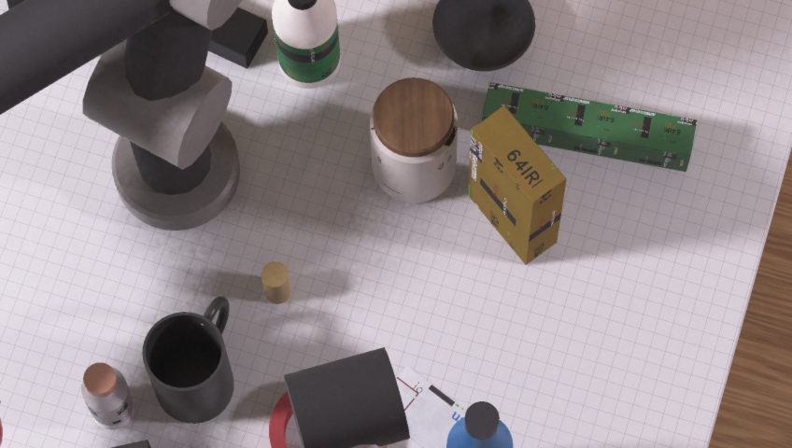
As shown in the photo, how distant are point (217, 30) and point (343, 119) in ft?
0.51

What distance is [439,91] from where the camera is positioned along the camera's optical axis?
2298mm

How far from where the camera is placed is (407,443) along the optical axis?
7.609 feet

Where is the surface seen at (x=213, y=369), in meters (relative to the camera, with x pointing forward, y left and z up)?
(2.342, 0.177, -0.141)

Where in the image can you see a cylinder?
(275,282)

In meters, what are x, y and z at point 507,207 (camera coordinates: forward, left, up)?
(2.301, -0.106, 0.016)

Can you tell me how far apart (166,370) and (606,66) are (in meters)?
0.54

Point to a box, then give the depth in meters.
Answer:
(516, 185), 2.226 meters

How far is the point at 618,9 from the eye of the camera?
2472mm

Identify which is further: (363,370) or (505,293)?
(505,293)

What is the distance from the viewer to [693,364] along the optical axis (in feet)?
7.69

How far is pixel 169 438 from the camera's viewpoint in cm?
232.4

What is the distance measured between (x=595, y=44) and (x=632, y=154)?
0.13 metres

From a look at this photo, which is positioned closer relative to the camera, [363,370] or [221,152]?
[363,370]

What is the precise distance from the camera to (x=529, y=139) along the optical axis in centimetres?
223.4

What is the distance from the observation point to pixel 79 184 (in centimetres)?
241.4

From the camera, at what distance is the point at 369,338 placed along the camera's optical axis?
92.74 inches

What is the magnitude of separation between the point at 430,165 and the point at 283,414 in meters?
0.28

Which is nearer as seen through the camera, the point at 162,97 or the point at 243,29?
the point at 162,97
